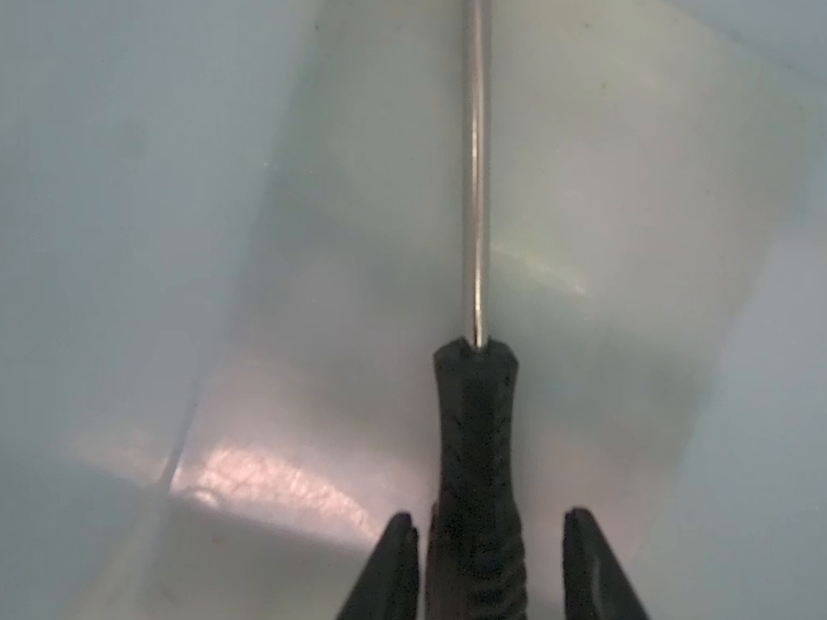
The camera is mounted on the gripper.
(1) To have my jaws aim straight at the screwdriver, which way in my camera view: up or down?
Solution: down
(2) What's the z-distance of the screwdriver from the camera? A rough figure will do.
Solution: about 10 cm
